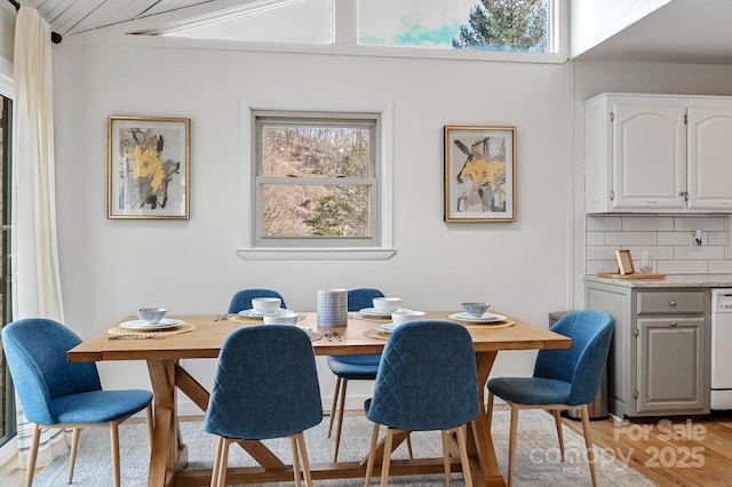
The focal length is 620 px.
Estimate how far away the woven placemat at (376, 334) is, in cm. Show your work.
Opposite edges: (364, 331), (388, 337)
True size ~ 10.4 cm
Size in the image = sqrt((388 - 364)**2 + (337 - 331)**2) = 25 px
Distance = focal length * true size / size in the image = 620 * 10.4 / 25 = 257.9 cm
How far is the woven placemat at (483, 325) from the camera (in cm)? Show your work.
Opposite edges: (457, 322), (515, 322)
True size ~ 26.5 cm
Size in the image = 515 - 457 = 58 px
Distance = focal length * true size / size in the image = 620 * 26.5 / 58 = 283.3 cm
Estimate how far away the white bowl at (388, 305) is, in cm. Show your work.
Opposite edges: (372, 303), (401, 303)
True size ~ 14.4 cm
Size in the image = 401 - 372 = 29 px
Distance = focal length * true size / size in the image = 620 * 14.4 / 29 = 307.9 cm
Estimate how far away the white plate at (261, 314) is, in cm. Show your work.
Opposite edges: (238, 314), (285, 312)
True size ~ 23.0 cm
Size in the image = sqrt((285 - 238)**2 + (314 - 312)**2) = 47 px
Distance = focal length * true size / size in the image = 620 * 23.0 / 47 = 303.4 cm
